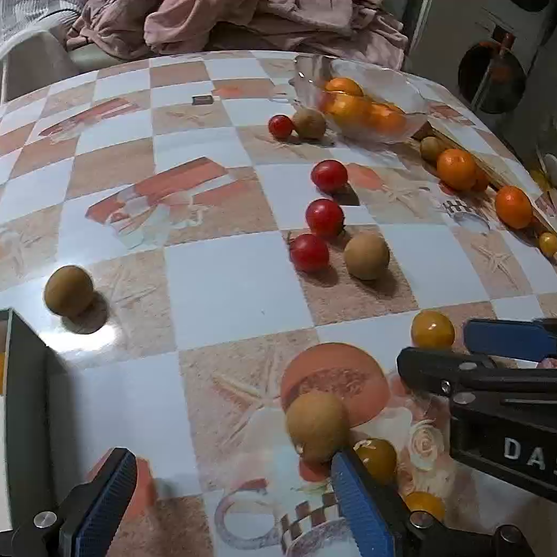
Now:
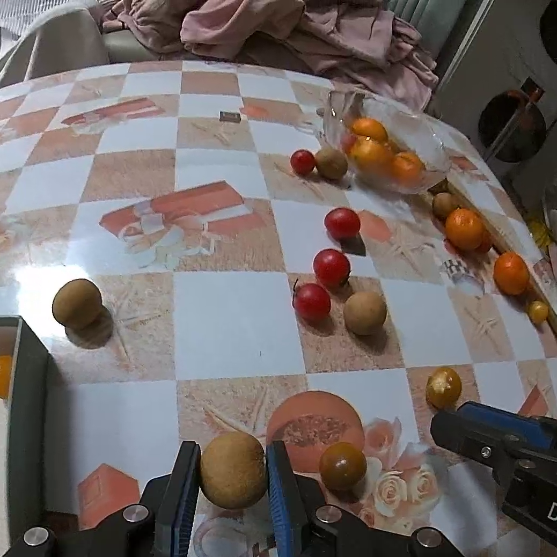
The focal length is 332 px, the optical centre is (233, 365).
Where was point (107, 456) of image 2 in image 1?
[114, 438]
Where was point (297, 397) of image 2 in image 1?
[308, 352]
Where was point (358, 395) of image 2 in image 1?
[374, 342]
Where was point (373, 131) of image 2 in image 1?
[346, 87]
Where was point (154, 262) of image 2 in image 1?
[143, 241]
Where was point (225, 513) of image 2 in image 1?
[246, 486]
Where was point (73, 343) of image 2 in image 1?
[70, 331]
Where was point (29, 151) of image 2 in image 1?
[11, 166]
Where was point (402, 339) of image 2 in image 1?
[411, 281]
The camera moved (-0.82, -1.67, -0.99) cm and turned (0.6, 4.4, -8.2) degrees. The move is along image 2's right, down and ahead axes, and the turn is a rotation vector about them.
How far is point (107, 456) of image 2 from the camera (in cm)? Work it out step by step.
In image 1: (114, 438)
Lens distortion: too large to triangulate
Depth by eye ≈ 14.2 cm
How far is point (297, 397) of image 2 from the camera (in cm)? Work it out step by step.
In image 1: (308, 352)
Lens distortion: small
With the camera's turn undone = (308, 352) rotated by (-0.6, -4.4, 8.2) degrees = (282, 364)
Parallax in y = 364 - 397 = -33 px
Pixels from centre = 364 - 365 = -1 px
Depth = (focal length * move down - pixels from centre * move ahead) / parallax = (332 * (-1.67) - (-1) * (-0.99)) / (-33) = (-554.44 - 0.99) / (-33) = -555.43 / (-33) = 16.8 cm
